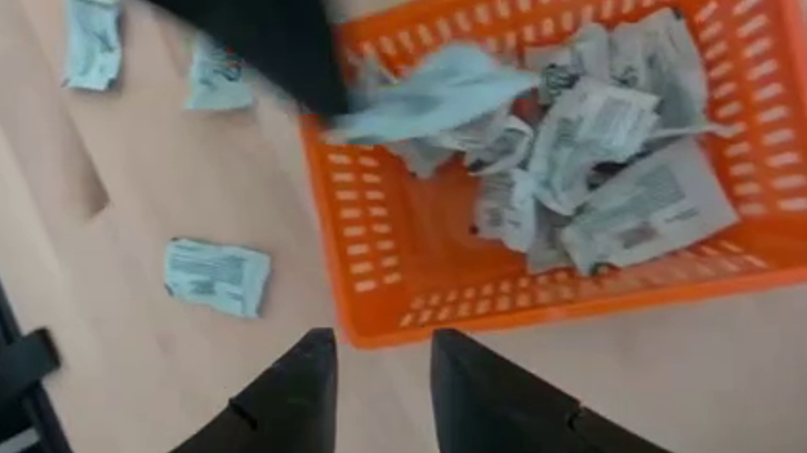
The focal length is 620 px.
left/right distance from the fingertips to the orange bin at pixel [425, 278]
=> 0.033 m right
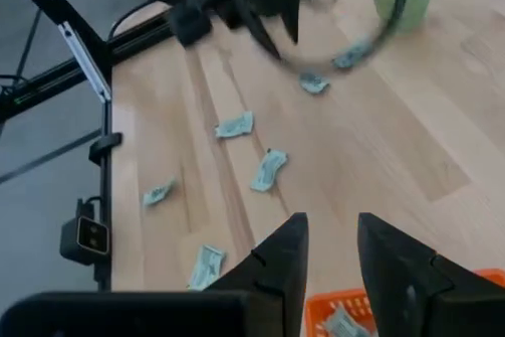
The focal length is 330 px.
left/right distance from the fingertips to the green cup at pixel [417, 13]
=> 0.154 m right
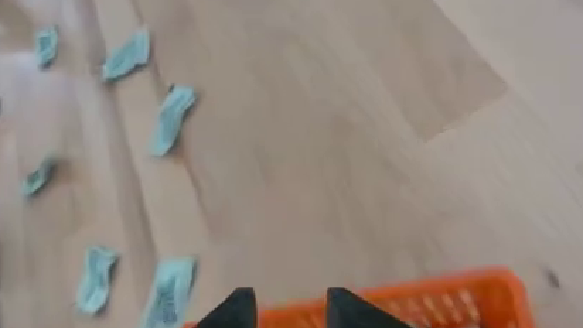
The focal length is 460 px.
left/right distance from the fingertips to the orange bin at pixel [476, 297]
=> 0.079 m right
